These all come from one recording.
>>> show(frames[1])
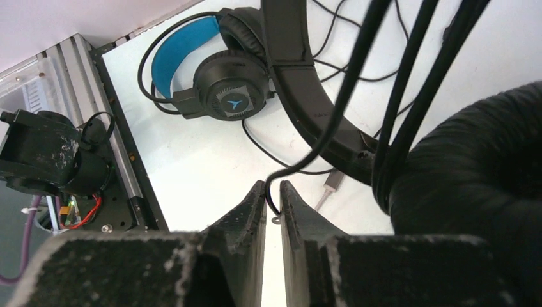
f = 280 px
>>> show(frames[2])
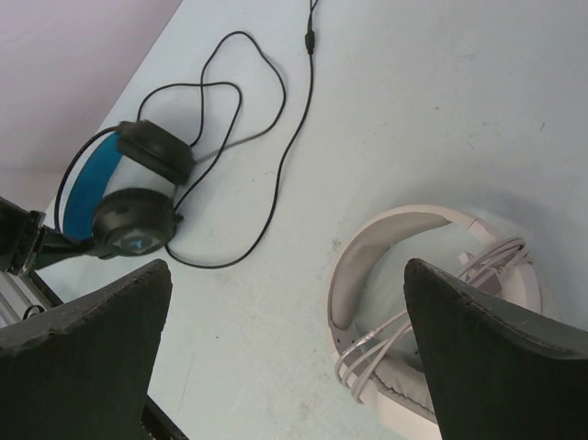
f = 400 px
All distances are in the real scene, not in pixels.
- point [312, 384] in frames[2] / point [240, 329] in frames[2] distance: 0.102m
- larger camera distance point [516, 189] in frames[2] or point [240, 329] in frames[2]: Point [240, 329] in frames[2]
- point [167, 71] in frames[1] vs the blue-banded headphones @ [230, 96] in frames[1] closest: The blue-banded headphones @ [230, 96] in frames[1]
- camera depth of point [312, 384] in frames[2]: 0.395m
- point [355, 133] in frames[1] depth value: 0.107m
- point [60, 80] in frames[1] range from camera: 0.491m
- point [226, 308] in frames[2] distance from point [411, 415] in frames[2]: 0.253m
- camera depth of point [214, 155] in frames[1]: 0.403m
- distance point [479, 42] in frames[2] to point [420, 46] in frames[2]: 0.063m
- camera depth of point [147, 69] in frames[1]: 0.477m
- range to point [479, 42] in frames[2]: 0.445m
